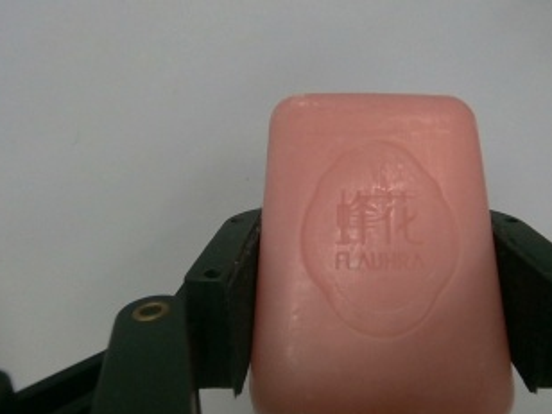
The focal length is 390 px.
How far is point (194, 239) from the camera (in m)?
0.153
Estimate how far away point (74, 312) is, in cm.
14.1
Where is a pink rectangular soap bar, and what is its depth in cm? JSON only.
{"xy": [380, 260], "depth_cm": 7.4}
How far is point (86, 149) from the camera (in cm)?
17.0
